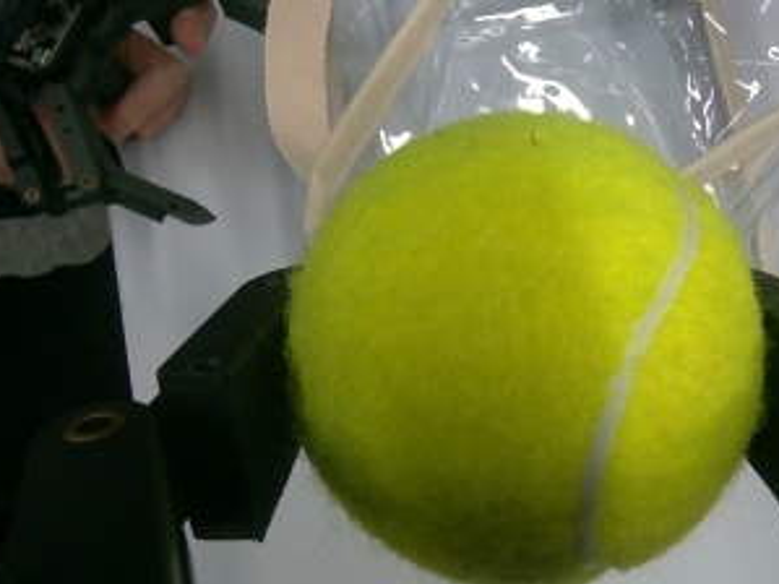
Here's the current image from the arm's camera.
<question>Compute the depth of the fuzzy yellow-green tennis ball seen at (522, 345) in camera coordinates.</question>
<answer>64 millimetres</answer>
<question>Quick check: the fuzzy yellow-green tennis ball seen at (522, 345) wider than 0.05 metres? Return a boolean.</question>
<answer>True</answer>
